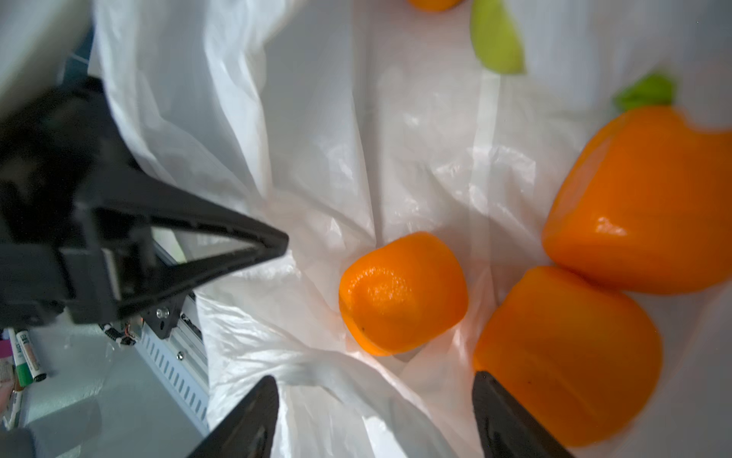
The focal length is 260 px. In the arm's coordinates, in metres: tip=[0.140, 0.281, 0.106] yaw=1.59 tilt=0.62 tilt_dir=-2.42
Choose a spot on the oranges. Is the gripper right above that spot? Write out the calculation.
Oranges: pixel (402, 293)
Going straight down, the gripper lands at: (405, 338)
Error right in the picture ≈ 0.000 m
Error up in the picture ≈ 0.023 m
Picture right, in the arm's axes = (cos(yaw), sin(yaw)) = (cos(1.59), sin(1.59)) = (-0.019, 1.000)
Picture up, in the arm's axes = (-sin(yaw), cos(yaw)) = (-1.000, -0.019)
Move = error right × picture right + error up × picture up = 0.000 × (-0.019, 1.000) + 0.023 × (-1.000, -0.019) = (-0.023, 0.000) m
New position = tip + move = (0.140, 0.281) + (-0.023, 0.000) = (0.117, 0.281) m
Distance to move = √((-0.023)² + 0.000²) = 0.023 m
Lined up (within 0.02 m)? 0.023 ≥ 0.02, so no
